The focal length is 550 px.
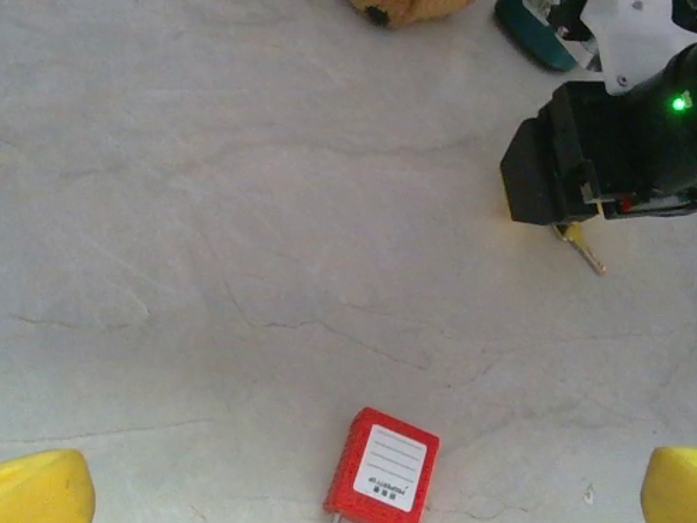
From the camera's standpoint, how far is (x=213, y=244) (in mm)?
292

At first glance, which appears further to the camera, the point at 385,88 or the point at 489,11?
the point at 489,11

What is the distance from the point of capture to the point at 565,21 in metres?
0.304

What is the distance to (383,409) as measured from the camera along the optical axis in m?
0.270

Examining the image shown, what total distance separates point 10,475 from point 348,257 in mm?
236

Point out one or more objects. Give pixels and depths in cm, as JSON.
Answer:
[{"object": "red padlock", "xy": [382, 471], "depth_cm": 23.5}]

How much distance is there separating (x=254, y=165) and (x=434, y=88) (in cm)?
15.4

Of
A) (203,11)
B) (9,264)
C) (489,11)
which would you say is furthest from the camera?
(489,11)

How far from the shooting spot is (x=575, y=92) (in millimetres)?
269

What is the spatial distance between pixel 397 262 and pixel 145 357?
142 millimetres

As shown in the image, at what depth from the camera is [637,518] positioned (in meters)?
0.275

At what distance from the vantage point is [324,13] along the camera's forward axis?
0.407 meters

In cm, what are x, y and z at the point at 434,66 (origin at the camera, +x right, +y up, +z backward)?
(6.4, 14.4, -40.9)

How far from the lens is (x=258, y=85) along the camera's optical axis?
0.355 m

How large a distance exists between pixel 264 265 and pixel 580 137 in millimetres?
171

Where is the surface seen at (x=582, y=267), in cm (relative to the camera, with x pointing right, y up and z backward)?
(15.0, -0.4, -35.0)

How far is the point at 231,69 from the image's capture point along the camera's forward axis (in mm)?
356

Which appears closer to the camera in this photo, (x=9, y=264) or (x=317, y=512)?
(x=317, y=512)
